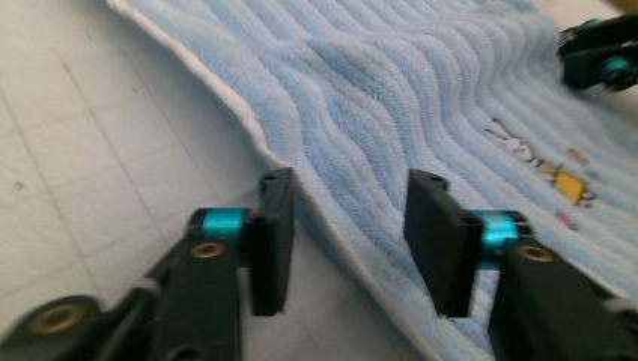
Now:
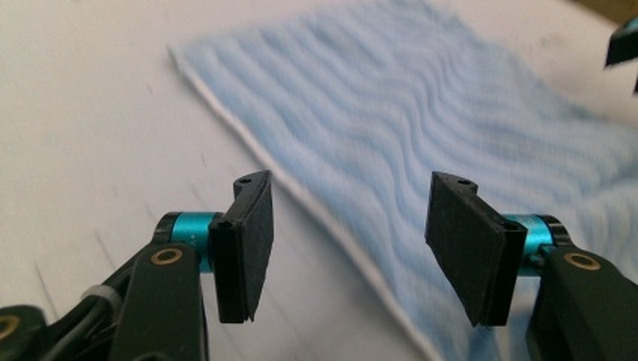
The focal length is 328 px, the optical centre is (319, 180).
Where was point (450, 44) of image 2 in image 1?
out of view
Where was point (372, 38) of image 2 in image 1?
out of view
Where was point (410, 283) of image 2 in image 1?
[319, 199]
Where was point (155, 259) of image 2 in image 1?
on the gripper
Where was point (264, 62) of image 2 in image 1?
out of view
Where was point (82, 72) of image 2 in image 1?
out of view
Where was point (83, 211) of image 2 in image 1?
out of view
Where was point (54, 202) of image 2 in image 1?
out of view
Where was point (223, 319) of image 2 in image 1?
on the gripper
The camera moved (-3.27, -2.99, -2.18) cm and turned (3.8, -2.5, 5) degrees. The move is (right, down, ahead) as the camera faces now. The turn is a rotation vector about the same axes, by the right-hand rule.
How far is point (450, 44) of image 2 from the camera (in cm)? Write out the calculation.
Match in image 1: out of view, so can't triangulate
Depth by eye ≈ 28.6 cm
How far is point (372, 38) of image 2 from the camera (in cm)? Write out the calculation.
Match in image 1: out of view, so can't triangulate
Depth by eye ≈ 26.1 cm
